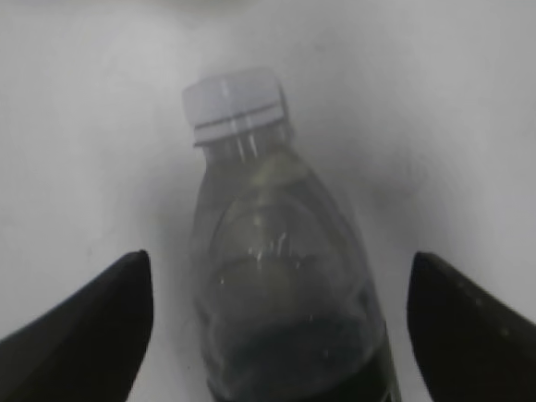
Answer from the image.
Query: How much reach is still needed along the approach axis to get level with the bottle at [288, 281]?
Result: Roughly 3.9 cm
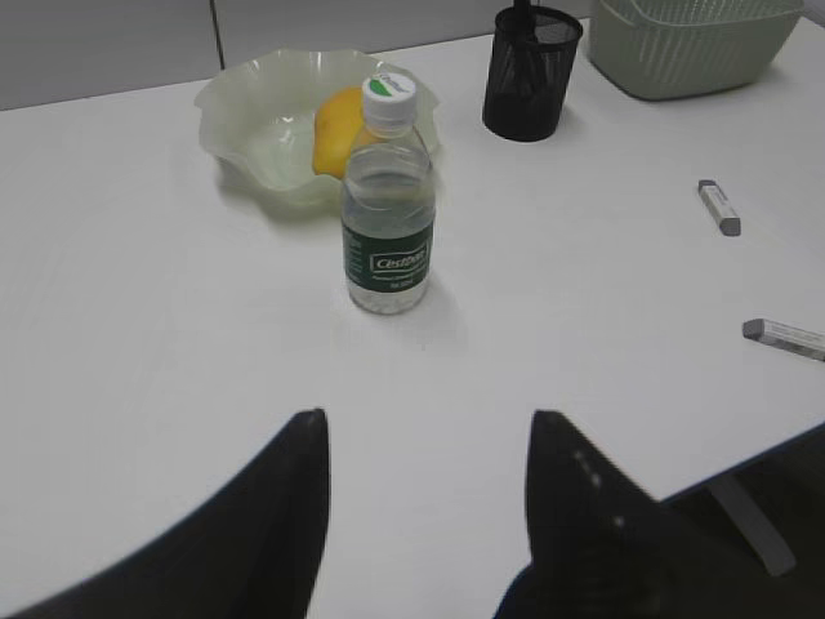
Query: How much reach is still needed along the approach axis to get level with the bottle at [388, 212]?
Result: Roughly 28.1 cm
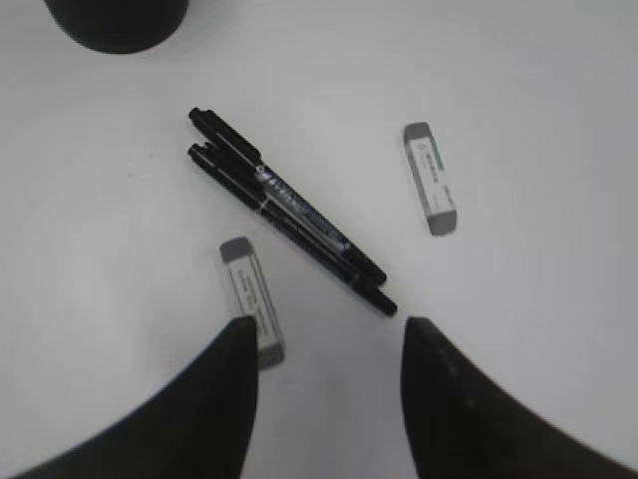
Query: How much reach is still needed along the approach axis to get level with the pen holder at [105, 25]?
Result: Roughly 16.9 cm
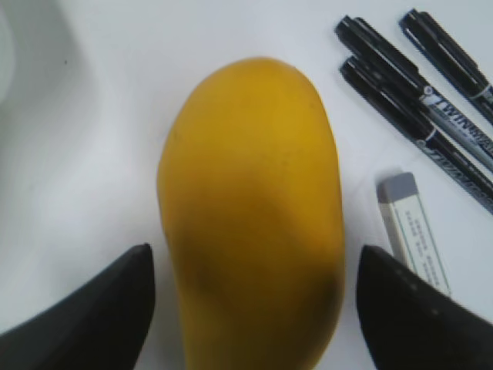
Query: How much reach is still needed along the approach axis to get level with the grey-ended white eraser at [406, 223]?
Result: Roughly 4.4 cm
